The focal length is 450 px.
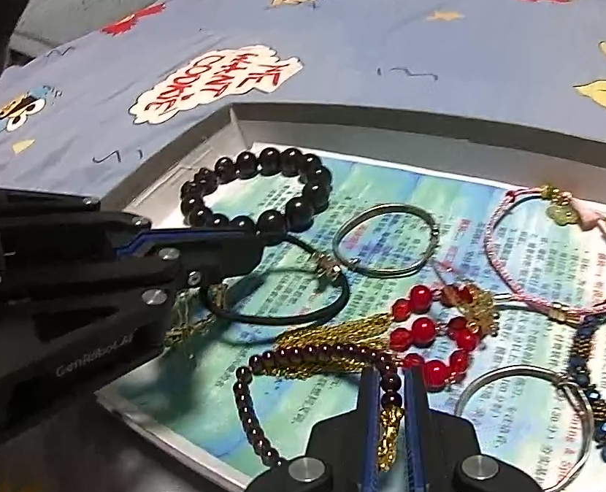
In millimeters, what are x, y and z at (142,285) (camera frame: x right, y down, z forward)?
(-50, 11, 134)

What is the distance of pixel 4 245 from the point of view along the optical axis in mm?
129

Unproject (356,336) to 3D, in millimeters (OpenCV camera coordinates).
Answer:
(20, 34, 167)

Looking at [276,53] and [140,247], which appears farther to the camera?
[276,53]

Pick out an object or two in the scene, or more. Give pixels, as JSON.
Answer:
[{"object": "dark purple bead bracelet", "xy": [247, 401]}]

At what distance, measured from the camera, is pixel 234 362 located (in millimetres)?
172

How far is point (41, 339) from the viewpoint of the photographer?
9.6cm

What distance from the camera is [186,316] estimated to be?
192 mm

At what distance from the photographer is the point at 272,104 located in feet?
0.88

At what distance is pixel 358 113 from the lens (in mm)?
241

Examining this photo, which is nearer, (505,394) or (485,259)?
(505,394)

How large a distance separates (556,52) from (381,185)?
10.31 inches

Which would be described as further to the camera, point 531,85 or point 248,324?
point 531,85

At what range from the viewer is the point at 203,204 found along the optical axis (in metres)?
0.25

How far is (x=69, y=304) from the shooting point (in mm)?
110

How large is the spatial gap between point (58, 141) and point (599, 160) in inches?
17.27

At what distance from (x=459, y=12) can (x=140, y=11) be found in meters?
0.54

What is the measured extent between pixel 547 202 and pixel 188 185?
0.20 m
